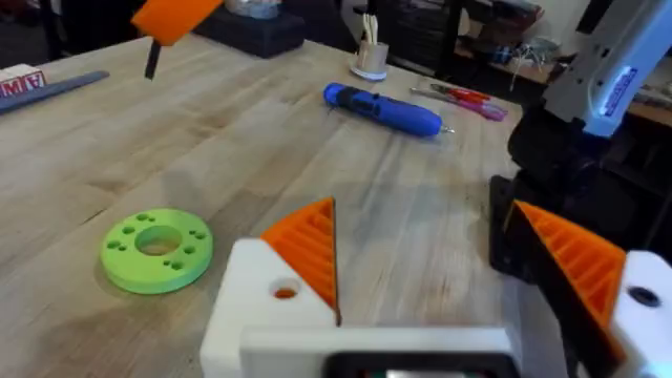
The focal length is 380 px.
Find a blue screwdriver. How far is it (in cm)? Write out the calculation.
Location: (402, 116)
Edges: (324, 90), (442, 129)
Size in the image = √((442 − 324)² + (129 − 90)²) = 124 px
True size ≈ 20.8 cm
Distance = focal length × true size / size in the image = 380 × 20.8 / 124 = 63.7 cm
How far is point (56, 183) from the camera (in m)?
0.392
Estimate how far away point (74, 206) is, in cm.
37.0
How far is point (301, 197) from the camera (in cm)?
44.9
